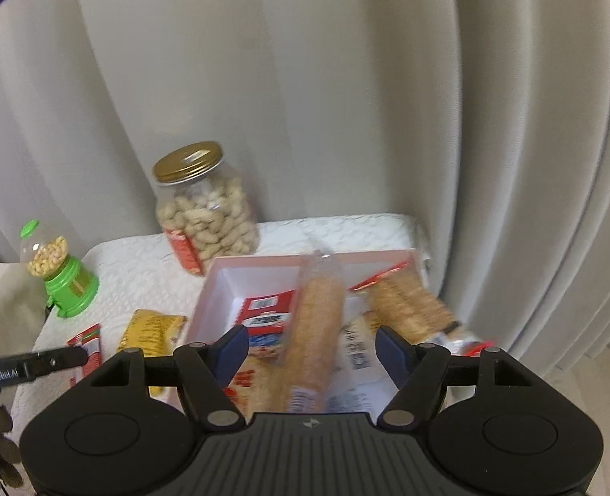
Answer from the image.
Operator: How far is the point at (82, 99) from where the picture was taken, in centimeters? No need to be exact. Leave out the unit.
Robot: 30
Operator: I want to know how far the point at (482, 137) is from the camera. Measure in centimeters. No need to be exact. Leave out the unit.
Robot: 25
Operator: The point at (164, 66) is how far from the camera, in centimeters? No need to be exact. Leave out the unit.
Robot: 29
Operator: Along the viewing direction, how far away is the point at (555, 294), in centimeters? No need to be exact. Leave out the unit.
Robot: 35
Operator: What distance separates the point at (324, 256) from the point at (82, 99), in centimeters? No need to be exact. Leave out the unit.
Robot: 41
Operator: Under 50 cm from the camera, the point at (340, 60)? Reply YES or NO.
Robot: YES
